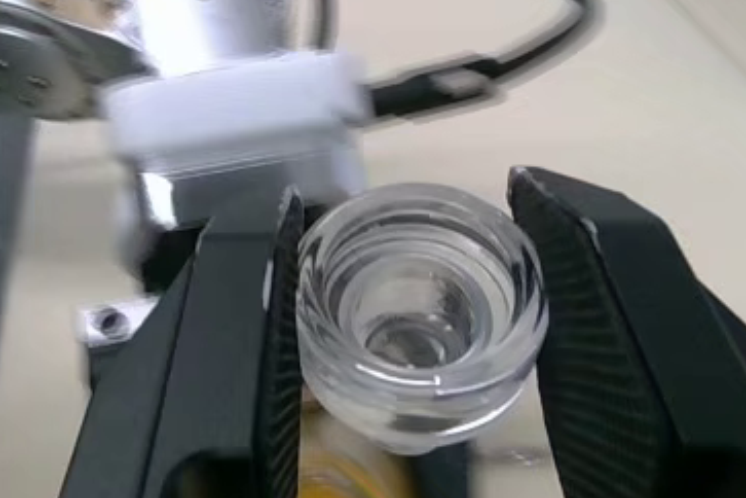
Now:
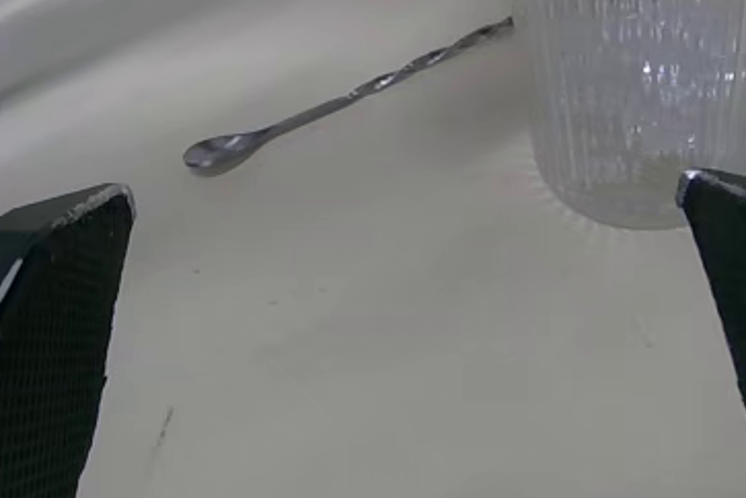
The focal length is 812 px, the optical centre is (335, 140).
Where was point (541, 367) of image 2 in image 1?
out of view
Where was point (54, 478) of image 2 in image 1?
on the gripper
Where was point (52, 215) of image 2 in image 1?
on the gripper
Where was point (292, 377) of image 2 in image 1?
out of view
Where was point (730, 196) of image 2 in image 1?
on the gripper
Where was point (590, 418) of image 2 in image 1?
out of view
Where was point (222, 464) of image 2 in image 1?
out of view
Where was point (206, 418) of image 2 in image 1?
out of view
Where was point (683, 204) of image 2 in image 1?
on the gripper
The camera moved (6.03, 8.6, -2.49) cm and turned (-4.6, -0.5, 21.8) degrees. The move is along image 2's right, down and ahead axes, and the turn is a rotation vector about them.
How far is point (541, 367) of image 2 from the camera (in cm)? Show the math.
Match in image 1: out of view, so can't triangulate
Depth ≈ 21.1 cm
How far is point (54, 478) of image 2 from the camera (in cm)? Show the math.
Match in image 1: it moves with the camera, so can't triangulate
Depth ≈ 7.6 cm
